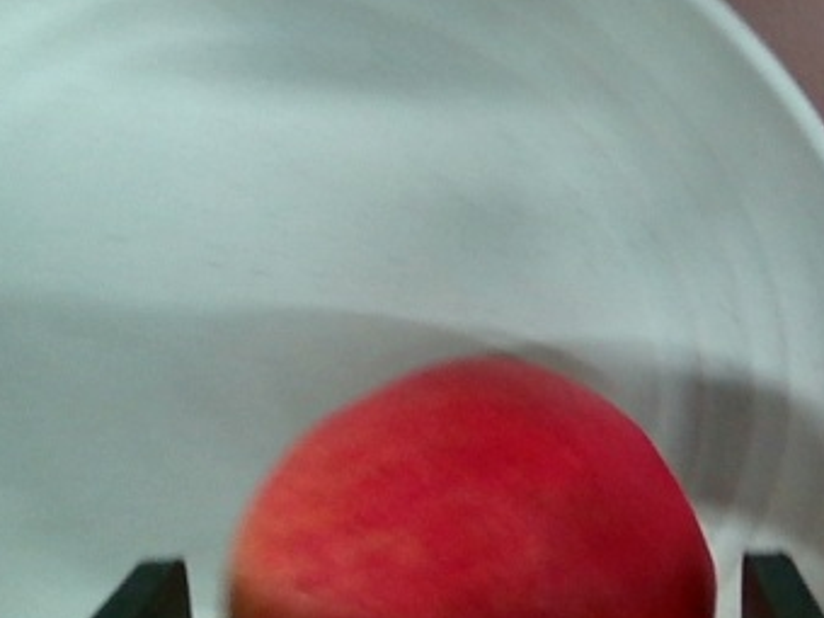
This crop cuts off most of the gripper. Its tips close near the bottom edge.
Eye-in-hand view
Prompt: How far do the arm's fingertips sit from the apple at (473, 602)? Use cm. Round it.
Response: 4

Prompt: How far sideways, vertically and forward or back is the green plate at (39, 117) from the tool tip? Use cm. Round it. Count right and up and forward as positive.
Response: -8, 9, 1

